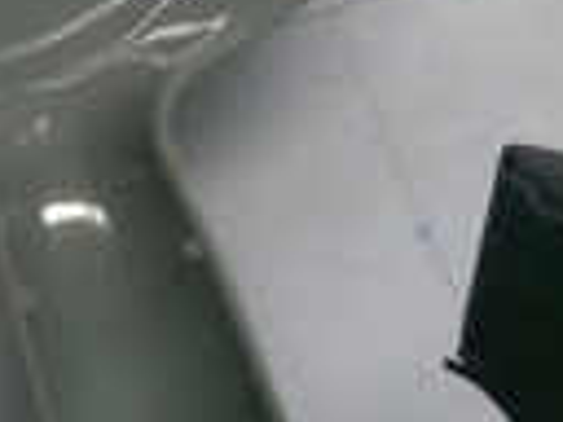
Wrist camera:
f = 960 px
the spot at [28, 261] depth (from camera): 134 millimeters
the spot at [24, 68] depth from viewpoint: 152 millimeters
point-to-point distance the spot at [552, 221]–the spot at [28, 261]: 71 millimeters
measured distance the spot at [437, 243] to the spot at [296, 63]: 38 millimeters
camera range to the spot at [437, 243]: 170 millimeters
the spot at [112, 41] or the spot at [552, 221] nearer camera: the spot at [552, 221]
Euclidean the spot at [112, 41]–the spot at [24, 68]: 15 millimeters
